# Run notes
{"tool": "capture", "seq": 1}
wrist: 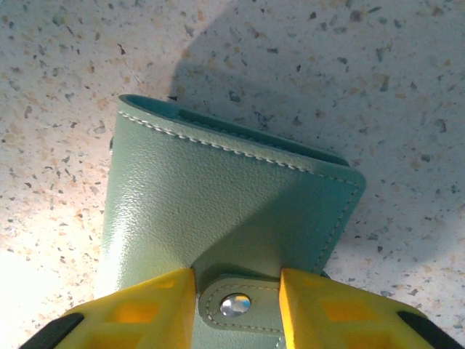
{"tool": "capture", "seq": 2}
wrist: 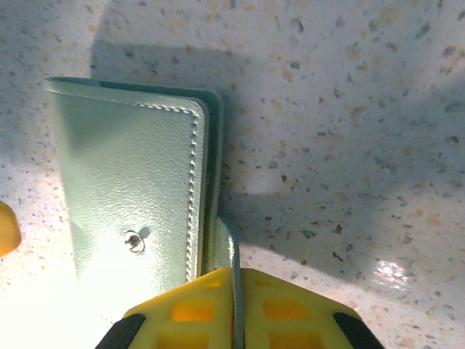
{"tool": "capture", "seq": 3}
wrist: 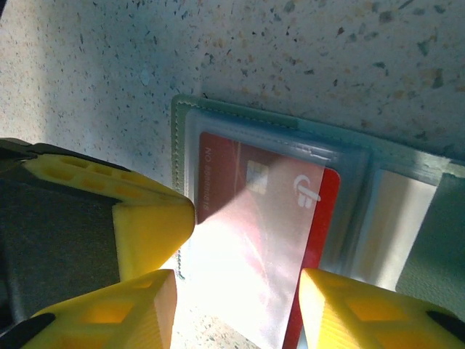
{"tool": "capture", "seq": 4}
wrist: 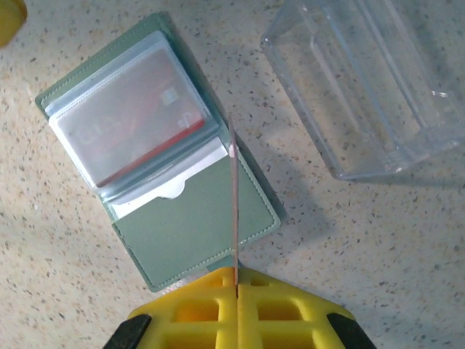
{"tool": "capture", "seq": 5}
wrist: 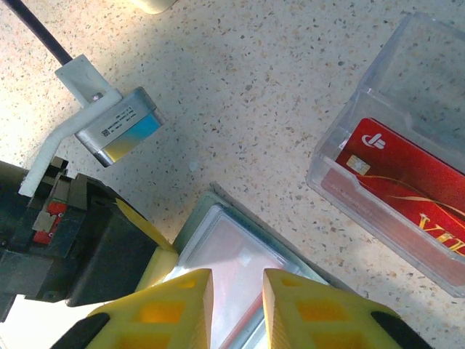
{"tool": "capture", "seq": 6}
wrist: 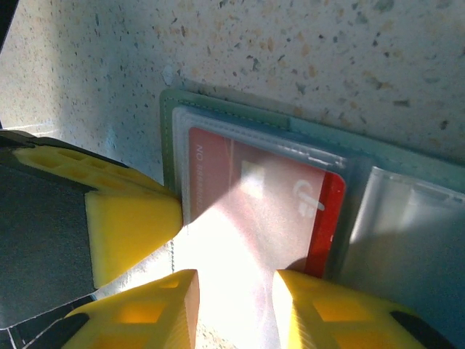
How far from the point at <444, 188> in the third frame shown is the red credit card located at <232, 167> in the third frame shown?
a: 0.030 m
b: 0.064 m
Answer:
b
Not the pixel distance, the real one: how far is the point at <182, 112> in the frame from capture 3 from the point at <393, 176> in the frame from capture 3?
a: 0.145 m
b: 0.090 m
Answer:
b
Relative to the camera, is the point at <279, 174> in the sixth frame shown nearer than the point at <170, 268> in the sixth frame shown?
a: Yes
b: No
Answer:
a
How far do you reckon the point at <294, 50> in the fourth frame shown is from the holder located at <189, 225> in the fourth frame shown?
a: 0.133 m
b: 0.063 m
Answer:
a
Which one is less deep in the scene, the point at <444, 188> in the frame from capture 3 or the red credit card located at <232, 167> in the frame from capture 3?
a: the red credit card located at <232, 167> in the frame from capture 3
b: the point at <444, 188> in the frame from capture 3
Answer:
b
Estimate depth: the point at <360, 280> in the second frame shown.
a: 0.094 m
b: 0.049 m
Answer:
a
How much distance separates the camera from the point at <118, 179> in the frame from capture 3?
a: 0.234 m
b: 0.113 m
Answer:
b
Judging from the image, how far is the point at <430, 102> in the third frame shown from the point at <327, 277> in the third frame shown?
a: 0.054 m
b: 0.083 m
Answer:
a
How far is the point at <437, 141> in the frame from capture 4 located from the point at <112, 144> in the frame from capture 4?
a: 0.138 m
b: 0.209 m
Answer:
b
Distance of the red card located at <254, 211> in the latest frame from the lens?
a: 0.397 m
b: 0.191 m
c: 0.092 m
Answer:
c
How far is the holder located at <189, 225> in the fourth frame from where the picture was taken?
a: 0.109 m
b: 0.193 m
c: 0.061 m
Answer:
b
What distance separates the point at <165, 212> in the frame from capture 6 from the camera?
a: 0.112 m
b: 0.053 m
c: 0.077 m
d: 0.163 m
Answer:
a
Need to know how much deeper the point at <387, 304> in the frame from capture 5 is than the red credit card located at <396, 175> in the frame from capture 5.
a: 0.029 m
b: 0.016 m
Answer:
a
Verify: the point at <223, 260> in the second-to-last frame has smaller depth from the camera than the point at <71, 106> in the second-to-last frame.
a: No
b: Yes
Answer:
b
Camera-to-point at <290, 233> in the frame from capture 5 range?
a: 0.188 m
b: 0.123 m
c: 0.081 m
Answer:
a
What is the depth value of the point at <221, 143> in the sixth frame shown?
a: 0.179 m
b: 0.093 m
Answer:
b
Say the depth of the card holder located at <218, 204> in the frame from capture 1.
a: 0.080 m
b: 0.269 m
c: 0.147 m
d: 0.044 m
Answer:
a
